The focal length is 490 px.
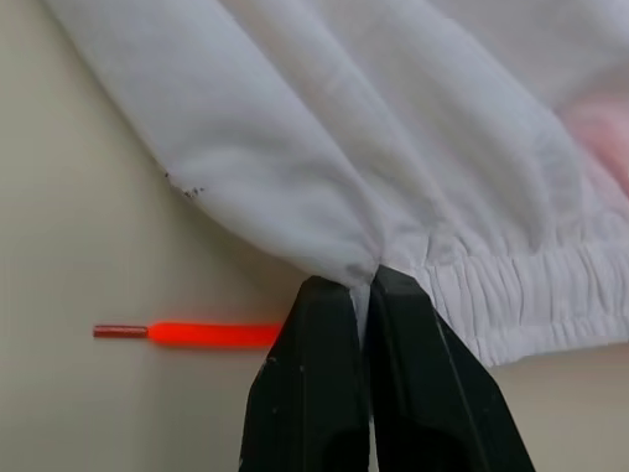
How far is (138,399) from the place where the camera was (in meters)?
0.097

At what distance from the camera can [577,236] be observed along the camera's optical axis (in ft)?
0.383

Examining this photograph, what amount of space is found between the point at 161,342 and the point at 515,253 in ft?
0.260

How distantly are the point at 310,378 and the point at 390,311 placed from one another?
0.017 metres

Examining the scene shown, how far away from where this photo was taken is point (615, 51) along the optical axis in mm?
118

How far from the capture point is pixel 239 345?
100 millimetres

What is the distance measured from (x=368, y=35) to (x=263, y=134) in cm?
3.4

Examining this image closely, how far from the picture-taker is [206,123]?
0.283 feet

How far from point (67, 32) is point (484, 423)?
0.312 ft

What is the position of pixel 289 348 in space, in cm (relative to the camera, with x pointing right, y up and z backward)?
(-0.4, -1.6, -7.0)

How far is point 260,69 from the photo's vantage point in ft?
0.295

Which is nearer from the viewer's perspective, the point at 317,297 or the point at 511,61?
the point at 317,297

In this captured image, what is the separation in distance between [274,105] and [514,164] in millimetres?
55

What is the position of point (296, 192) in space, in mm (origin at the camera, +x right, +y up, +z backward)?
(-3, 8, -89)

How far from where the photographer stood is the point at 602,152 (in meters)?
0.122

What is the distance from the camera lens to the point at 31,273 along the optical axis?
0.092 meters

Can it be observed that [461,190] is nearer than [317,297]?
No

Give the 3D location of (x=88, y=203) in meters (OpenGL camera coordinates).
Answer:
(-0.044, 0.006, -0.095)

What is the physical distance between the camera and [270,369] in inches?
2.67

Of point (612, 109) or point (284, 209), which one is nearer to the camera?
point (284, 209)
